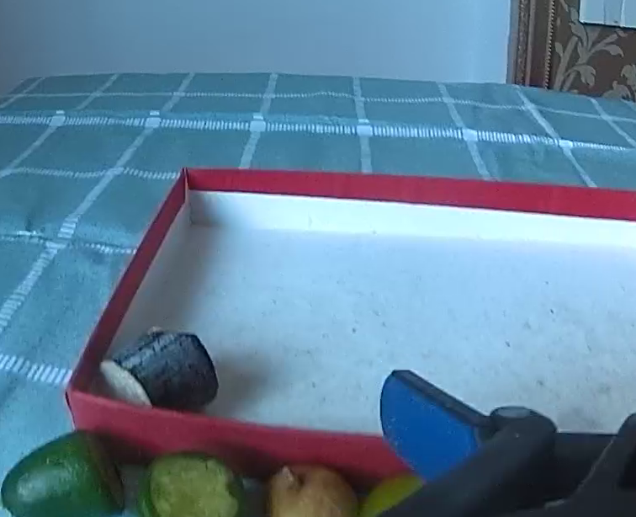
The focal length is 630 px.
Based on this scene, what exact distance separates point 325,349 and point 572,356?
11.7 cm

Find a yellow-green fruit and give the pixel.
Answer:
(389, 495)

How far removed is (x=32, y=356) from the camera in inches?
10.09

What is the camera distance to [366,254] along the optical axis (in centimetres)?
33.8

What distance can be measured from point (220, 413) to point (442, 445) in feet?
0.438

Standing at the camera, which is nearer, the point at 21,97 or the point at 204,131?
the point at 204,131

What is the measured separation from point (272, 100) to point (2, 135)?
25.5cm

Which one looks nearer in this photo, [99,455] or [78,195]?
[99,455]

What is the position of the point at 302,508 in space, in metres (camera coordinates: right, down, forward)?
(-0.002, 0.075, 0.179)

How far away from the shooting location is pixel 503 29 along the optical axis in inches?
34.97

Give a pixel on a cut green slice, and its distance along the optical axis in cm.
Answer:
(192, 499), 17.1 cm

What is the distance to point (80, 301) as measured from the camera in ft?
0.961

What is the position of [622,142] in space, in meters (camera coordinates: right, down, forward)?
(0.296, -0.102, 0.541)

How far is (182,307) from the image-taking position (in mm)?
290

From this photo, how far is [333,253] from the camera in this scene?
33.7 centimetres

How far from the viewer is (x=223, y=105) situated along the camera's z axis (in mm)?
573

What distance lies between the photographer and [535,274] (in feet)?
1.083

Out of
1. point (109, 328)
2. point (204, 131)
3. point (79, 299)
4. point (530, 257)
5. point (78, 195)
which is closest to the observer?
point (109, 328)

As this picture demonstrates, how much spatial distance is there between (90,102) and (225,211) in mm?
307

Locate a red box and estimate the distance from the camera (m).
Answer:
[127, 279], 0.256 m
